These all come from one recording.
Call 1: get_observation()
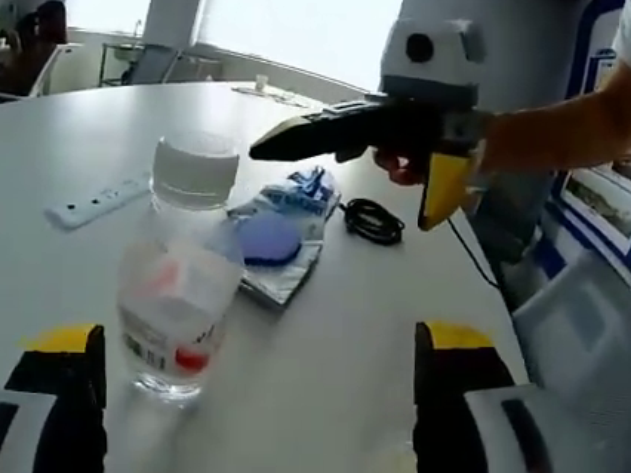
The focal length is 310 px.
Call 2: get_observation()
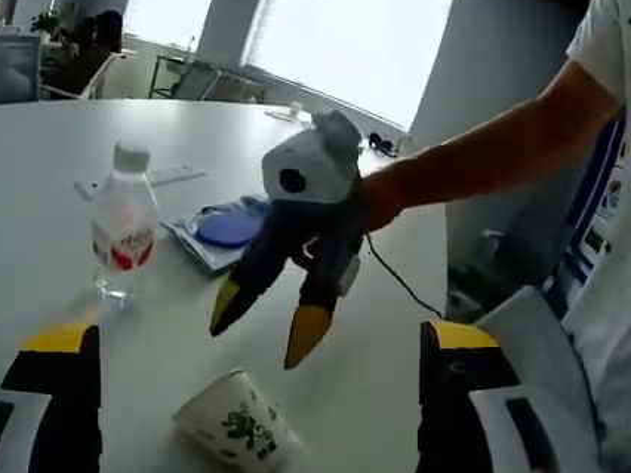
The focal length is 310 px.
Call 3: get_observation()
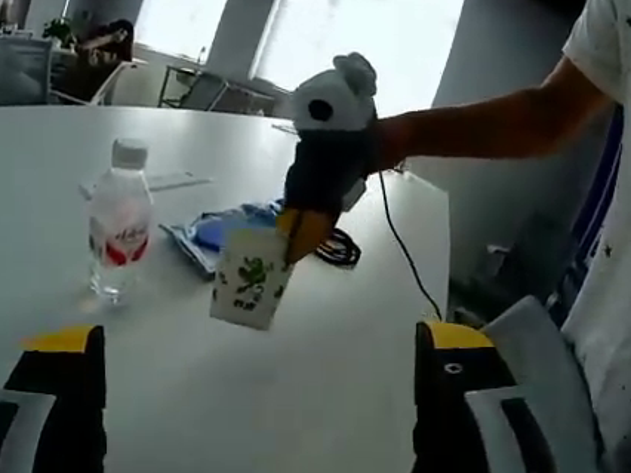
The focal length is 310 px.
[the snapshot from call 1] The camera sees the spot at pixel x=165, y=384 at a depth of 5.9 inches.
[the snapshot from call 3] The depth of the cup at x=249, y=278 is 9.6 inches.
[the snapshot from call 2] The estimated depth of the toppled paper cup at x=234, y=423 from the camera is 7.4 inches.
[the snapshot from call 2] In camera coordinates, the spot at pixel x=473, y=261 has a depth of 75.3 inches.
